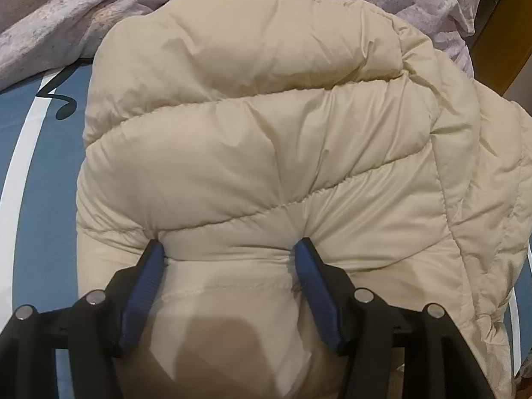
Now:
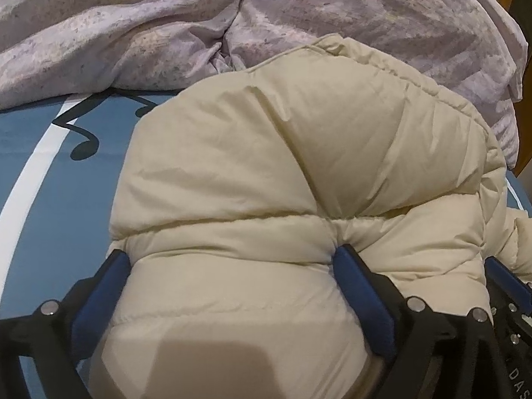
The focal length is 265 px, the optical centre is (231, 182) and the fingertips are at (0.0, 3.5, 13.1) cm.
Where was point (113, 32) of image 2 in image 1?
[75, 15]
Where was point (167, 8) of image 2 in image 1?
out of view
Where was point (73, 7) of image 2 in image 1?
[38, 0]
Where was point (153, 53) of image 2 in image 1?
[110, 26]
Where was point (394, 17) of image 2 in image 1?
out of view
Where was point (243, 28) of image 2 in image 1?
out of view
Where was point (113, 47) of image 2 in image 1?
[77, 26]
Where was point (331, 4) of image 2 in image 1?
out of view
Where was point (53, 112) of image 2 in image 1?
[35, 87]
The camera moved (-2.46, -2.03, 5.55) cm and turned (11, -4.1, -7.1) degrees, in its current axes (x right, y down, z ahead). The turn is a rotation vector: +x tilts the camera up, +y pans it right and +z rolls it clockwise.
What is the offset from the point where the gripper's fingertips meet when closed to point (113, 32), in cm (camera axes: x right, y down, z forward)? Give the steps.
Same point in image 1: (75, 15)
Lens distortion: too large to triangulate
Estimated depth ≈ 19.5 cm
Right of the camera ≈ -10.7 cm
Down from the camera ≈ -13.5 cm
From the fingertips = (right, down, depth) - fingertips = (-10.7, -13.5, 19.5) - (0.0, 3.5, 13.1) = (-10.7, -17.0, 6.4) cm
Is that point where the fingertips would close? no
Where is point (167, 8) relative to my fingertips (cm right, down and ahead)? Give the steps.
Same point in image 1: out of view, so can't triangulate
Estimated depth ≈ 20.1 cm
Right of the camera ≈ -5.9 cm
Down from the camera ≈ -16.0 cm
From the fingertips = (right, down, depth) - fingertips = (-5.9, -16.0, 20.1) - (0.0, 3.5, 13.1) = (-5.9, -19.5, 7.0) cm
Is that point where the fingertips would close? no
